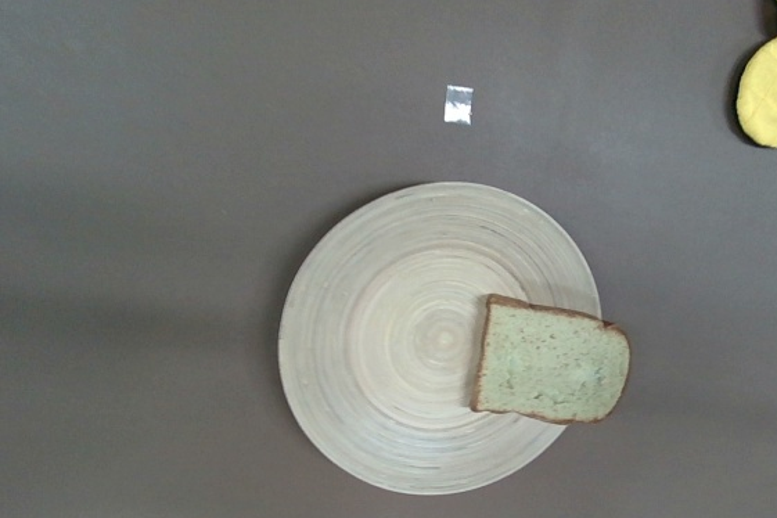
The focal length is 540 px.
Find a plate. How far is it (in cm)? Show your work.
Pixel: (382, 310)
Edges: (385, 488), (481, 186)
Span in the image = sqrt((481 - 385)^2 + (488 - 186)^2) = 317 px
Physical span ≈ 29.7 cm
Distance from the camera = focal length * physical span / span in the image = 540 * 29.7 / 317 = 50.6 cm
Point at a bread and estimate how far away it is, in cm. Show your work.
Pixel: (551, 362)
Edges: (481, 351), (626, 375)
Span in the image = sqrt((626 - 481)^2 + (375 - 351)^2) = 147 px
Physical span ≈ 13.9 cm
Distance from the camera = focal length * physical span / span in the image = 540 * 13.9 / 147 = 51.1 cm
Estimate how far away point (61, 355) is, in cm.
46.4
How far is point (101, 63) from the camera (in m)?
0.406
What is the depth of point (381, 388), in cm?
52.1
